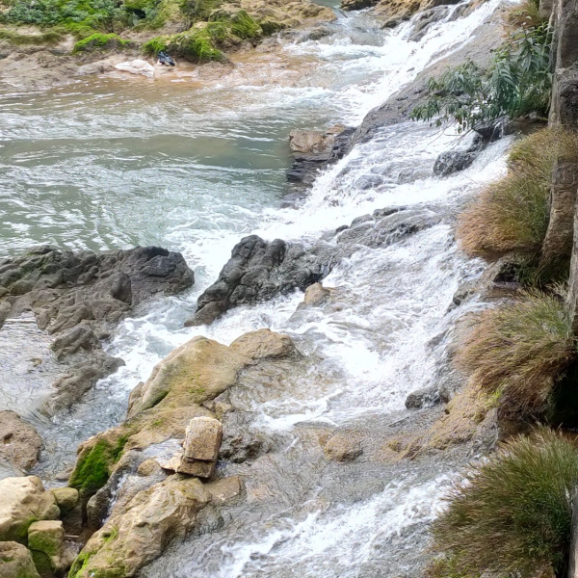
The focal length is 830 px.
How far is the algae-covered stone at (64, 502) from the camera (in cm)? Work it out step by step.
Edge pixels: (53, 488), (66, 513)
True size ~ 27.2 cm
Apparent size = sqrt((66 - 53)**2 + (513 - 488)**2) = 28 px
Distance = focal length * true size / apparent size = 830 * 27.2 / 28 = 806.3 cm
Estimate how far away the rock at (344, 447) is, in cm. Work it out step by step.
Edge pixels: (322, 448), (361, 448)
True size ~ 33.9 cm
Apparent size = 361 - 322 = 39 px
Distance = focal length * true size / apparent size = 830 * 33.9 / 39 = 721.5 cm
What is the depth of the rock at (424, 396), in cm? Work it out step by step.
Edge pixels: (404, 403), (439, 393)
True size ~ 33.2 cm
Apparent size = sqrt((439 - 404)**2 + (403 - 393)**2) = 36 px
Distance = focal length * true size / apparent size = 830 * 33.2 / 36 = 765.4 cm
